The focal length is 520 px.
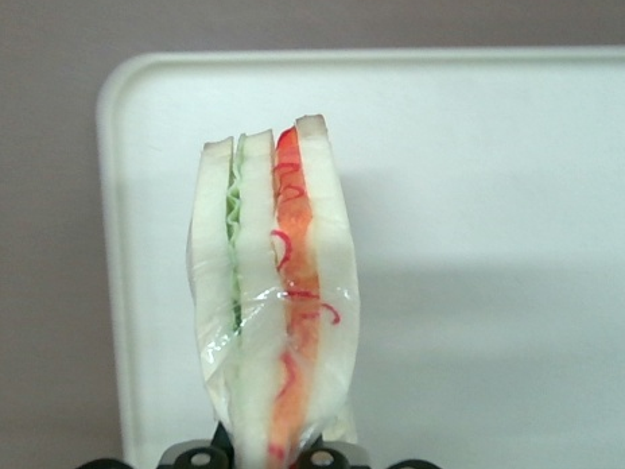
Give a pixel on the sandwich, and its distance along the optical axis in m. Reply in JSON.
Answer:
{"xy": [275, 311], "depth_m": 0.134}

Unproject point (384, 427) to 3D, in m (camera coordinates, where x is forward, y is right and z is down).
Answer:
(0.311, 0.044, 0.117)

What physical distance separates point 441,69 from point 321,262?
0.620ft

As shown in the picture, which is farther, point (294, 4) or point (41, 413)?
point (41, 413)

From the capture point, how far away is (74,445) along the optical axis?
0.316m

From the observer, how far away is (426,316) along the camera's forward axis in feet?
0.993

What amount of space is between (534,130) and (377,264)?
0.376ft

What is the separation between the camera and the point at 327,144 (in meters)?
0.170

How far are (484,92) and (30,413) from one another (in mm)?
326

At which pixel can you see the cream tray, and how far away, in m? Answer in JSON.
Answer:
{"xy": [528, 258], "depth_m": 0.299}

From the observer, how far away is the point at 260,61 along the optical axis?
0.940 feet

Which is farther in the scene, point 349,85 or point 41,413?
point 41,413

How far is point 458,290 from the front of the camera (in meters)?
0.301

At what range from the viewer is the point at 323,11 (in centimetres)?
28.5

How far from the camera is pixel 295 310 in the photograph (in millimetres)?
134

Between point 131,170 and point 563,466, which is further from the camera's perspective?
point 563,466

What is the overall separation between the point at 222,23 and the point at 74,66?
8.5 centimetres

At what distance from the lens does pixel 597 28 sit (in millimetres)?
285

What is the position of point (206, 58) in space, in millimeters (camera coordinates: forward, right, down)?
(286, -57, -95)
